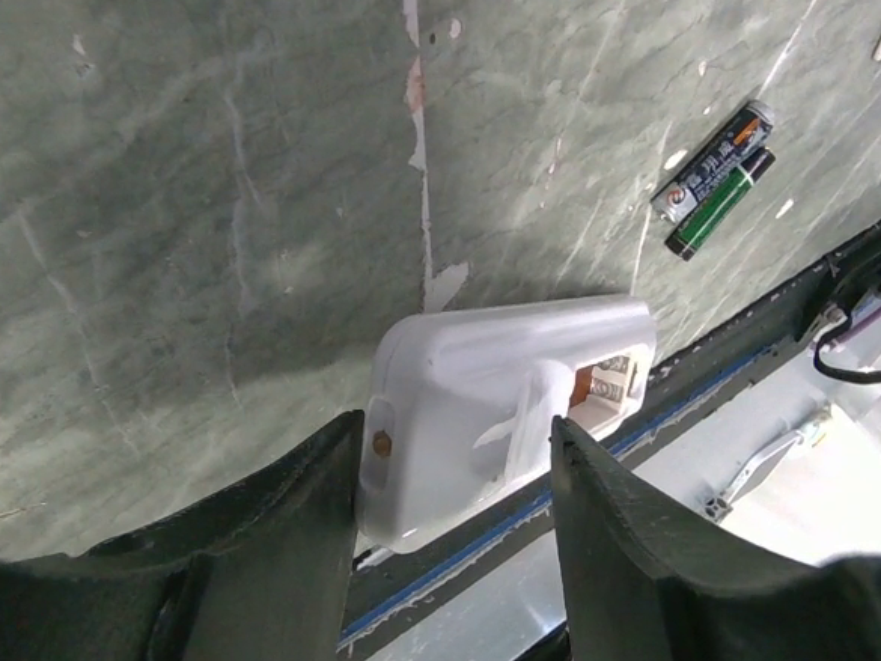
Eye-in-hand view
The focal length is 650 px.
1. To put the small white plastic cover at 475,369 at the dark blackish-green cylindrical battery at 719,197, which way in the frame must it move? Pick up or down.
(A) up
(B) down
A
2. Say the dark blackish-green cylindrical battery at 719,197 slides left. Does it end up farther from the gripper?
(A) Yes
(B) No
B
3. depth relative to the camera, the dark blackish-green cylindrical battery at 719,197 vs the small white plastic cover at 475,369: farther or closer?
(A) closer
(B) farther
B
4. I need the small white plastic cover at 475,369 at the dark blackish-green cylindrical battery at 719,197. Do I move it left or right in the picture?
(A) right
(B) left
A
